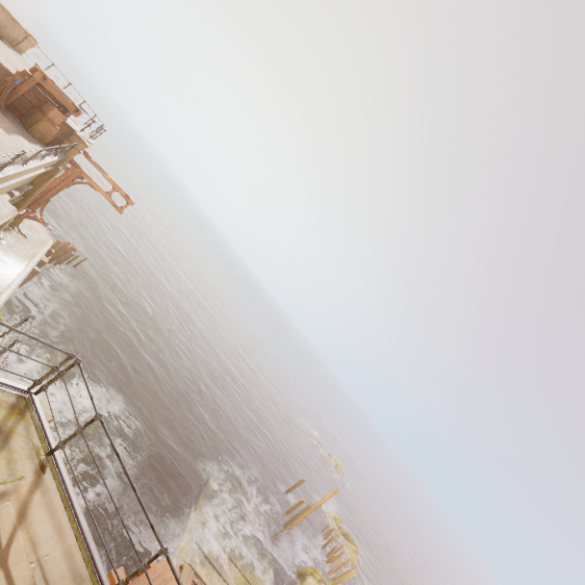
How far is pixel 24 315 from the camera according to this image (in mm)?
19422

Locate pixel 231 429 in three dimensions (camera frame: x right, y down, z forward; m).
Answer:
(-6.26, 14.13, 33.83)

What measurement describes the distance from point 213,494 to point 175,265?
172ft

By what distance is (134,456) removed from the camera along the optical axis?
18990 millimetres

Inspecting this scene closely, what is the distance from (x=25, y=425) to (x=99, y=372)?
61.4 feet

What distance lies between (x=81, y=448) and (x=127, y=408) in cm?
613

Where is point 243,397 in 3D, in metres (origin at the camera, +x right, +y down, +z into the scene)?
(-6.74, 14.33, 44.96)

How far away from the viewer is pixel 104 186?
6145cm

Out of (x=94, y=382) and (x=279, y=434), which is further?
(x=279, y=434)

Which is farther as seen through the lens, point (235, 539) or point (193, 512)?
point (235, 539)

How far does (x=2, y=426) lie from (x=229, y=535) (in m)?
19.6

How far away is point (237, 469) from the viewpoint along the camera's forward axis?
28.7m

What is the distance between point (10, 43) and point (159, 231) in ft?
212

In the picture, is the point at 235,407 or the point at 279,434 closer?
the point at 235,407

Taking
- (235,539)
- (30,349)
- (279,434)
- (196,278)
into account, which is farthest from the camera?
(196,278)

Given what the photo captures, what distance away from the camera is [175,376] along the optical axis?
31173 millimetres

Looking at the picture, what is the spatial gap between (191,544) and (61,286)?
1984 centimetres

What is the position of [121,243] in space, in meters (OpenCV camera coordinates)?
(-23.35, -6.62, 46.02)

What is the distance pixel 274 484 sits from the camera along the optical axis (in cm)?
3336

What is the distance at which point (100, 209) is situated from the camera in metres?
48.6

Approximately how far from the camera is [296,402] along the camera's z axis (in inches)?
3104

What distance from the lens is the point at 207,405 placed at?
1294 inches

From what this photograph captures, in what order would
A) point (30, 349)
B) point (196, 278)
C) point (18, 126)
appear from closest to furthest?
1. point (18, 126)
2. point (30, 349)
3. point (196, 278)
